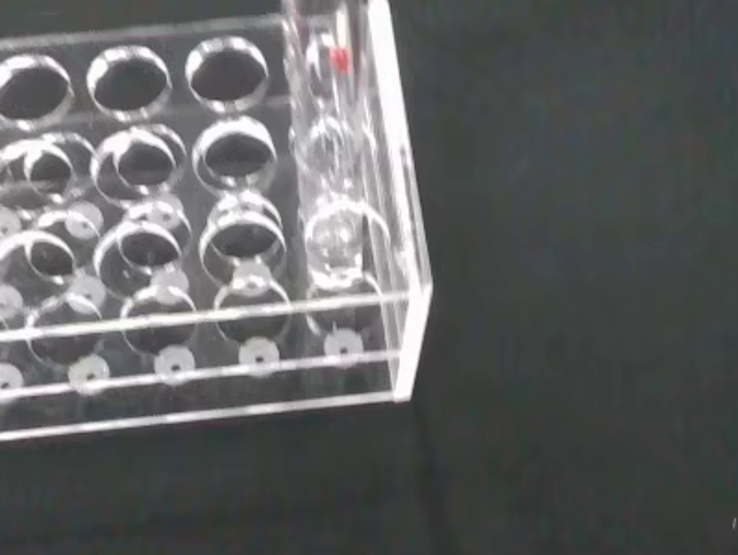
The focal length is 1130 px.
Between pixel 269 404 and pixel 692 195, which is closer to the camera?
pixel 269 404

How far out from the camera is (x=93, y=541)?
0.963 feet

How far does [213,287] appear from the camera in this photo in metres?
0.290

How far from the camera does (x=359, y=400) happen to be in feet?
1.019

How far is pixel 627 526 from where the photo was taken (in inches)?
11.79

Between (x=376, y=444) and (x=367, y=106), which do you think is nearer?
(x=367, y=106)

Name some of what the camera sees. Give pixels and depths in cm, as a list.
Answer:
- test tube (324, 98): 25.5 cm

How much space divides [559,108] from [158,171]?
0.131m

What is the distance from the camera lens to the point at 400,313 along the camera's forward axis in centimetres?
27.0

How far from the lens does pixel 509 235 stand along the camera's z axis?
0.337 m

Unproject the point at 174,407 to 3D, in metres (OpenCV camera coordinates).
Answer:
(-0.054, 0.036, 0.309)

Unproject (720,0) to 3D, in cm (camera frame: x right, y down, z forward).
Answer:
(11.2, -8.8, 37.7)

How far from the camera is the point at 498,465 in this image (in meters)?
0.306

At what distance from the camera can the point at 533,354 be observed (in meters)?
0.321

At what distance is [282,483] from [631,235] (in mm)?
126

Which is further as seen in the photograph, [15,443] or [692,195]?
[692,195]

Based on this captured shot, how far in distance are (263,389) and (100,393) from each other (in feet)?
0.149

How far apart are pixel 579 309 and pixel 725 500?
65 millimetres
